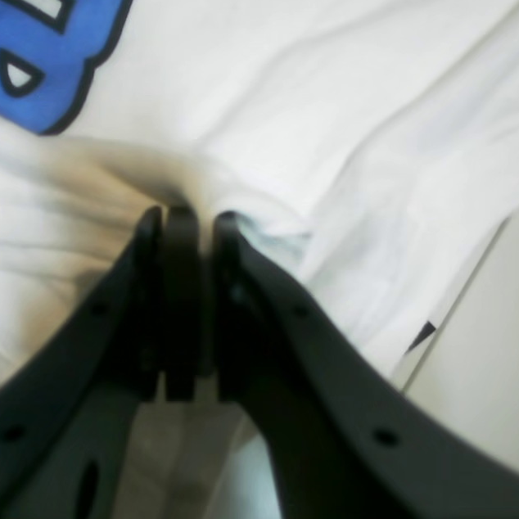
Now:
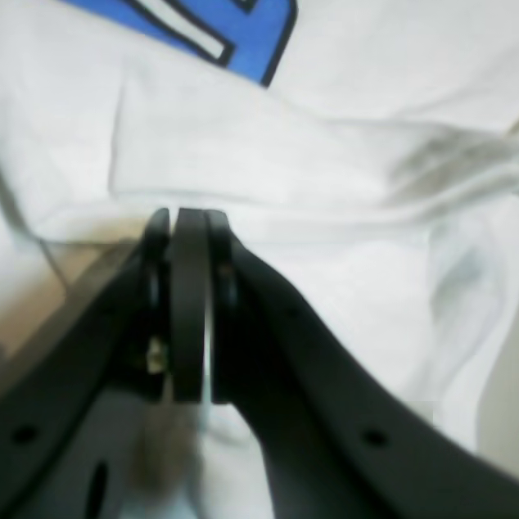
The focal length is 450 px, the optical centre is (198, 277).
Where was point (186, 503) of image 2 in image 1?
hidden
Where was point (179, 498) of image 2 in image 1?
hidden
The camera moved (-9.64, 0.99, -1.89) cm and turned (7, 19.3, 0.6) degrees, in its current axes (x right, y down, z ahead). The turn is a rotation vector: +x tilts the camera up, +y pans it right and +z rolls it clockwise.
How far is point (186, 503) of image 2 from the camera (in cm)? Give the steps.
In image 1: hidden, so can't triangulate
Depth by eye ≈ 12.6 cm
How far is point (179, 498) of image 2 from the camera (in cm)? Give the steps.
In image 1: hidden, so can't triangulate
Depth by eye ≈ 12.5 cm
